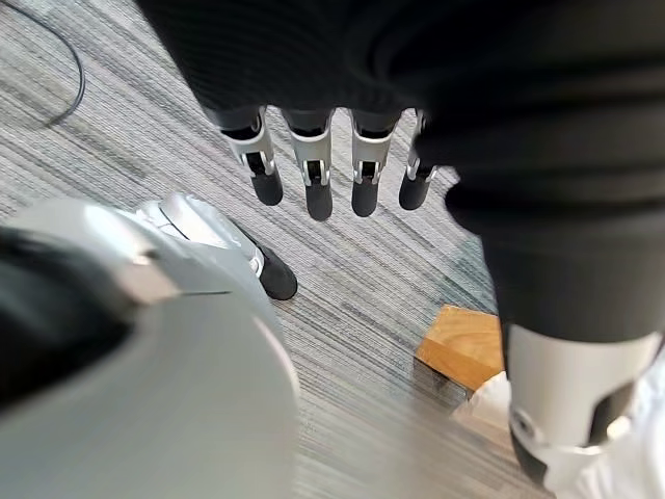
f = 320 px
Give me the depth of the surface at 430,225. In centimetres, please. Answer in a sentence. From where the picture was taken, the surface at 430,225 is about 61.6cm away.
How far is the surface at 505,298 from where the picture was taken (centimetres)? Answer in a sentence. The distance between the lens and the surface at 505,298 is 6.7cm.
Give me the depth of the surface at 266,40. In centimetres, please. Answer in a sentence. The surface at 266,40 is at a depth of 6.2cm.
